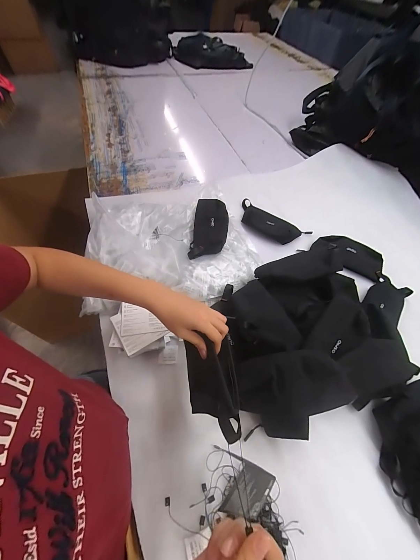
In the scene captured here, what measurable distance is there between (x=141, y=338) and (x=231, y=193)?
2.404 feet

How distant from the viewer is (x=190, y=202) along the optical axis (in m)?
0.692

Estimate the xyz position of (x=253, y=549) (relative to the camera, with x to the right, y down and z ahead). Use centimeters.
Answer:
(3.7, 23.0, 19.2)

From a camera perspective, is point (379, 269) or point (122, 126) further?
point (122, 126)

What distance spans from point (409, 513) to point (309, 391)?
27.2cm

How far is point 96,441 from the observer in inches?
11.27

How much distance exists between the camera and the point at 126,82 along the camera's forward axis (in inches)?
52.88

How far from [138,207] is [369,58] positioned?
0.980 m

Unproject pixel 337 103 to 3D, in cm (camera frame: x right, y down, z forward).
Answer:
(48.8, -67.6, 85.8)

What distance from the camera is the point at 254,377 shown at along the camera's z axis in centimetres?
37.2

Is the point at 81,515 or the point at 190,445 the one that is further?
the point at 190,445

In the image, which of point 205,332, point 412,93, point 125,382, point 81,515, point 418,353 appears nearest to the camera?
point 81,515

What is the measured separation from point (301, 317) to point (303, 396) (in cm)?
14.0

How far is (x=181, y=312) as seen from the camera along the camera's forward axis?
1.127ft

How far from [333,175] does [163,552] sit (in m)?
1.101

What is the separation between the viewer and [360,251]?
0.647m

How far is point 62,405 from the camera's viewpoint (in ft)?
0.811

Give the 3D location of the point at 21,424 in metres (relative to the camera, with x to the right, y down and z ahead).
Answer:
(-0.166, 0.127, 0.198)

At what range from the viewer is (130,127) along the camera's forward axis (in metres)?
1.016

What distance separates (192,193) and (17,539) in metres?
0.754

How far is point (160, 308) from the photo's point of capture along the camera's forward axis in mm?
347

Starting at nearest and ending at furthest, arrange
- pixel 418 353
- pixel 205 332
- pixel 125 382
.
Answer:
1. pixel 205 332
2. pixel 125 382
3. pixel 418 353

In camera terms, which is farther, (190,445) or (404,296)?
(404,296)
